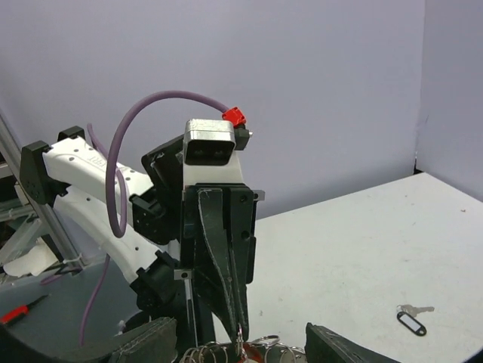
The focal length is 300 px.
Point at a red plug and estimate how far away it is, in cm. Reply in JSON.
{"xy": [235, 115], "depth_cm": 25.4}
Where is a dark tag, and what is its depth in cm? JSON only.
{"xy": [412, 321], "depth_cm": 46.9}
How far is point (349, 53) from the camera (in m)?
0.715
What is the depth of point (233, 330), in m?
0.205
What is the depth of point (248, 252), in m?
0.236
